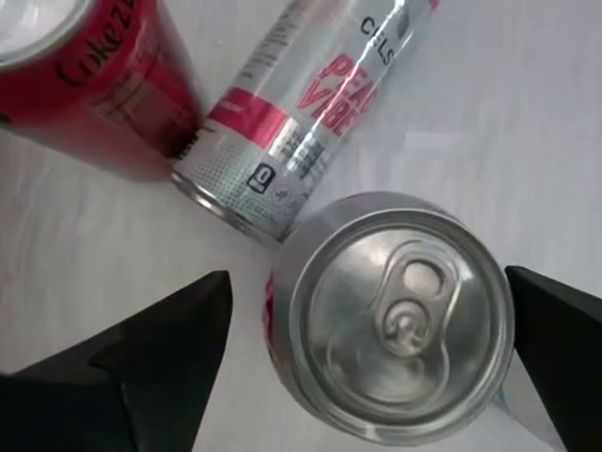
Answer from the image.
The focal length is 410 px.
Which is the closer of the two, the silver can @ (300, 113) or the spot at (195, 20)? Write can't see it for anything that's not in the picture.

the silver can @ (300, 113)

So how far away from us is the spot at (379, 209) in this picture? (Unit: cm)

9.1 cm

Point to an upright silver-topped can, then give the depth in cm. Write can't see it for anything that's not in the picture.

(389, 318), 8.9 cm

